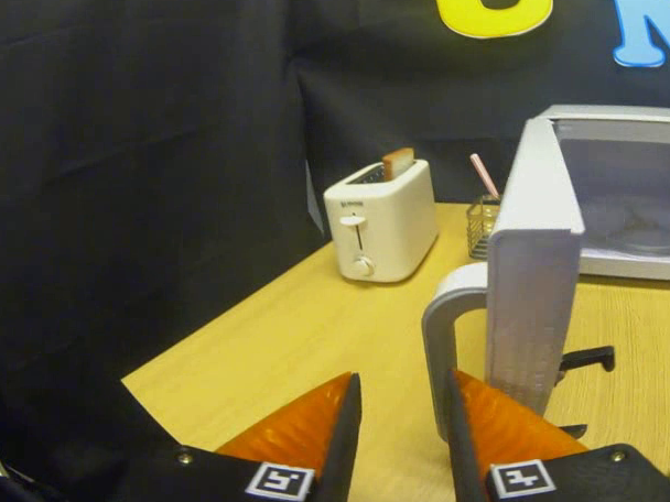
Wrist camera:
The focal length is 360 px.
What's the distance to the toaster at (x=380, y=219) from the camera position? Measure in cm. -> About 49.2 cm
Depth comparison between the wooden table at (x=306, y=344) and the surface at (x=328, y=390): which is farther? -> The wooden table at (x=306, y=344)
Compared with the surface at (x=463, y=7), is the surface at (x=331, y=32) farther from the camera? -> Yes
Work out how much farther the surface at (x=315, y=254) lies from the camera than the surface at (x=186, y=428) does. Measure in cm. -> About 43.1 cm
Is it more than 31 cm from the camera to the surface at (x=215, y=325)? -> Yes
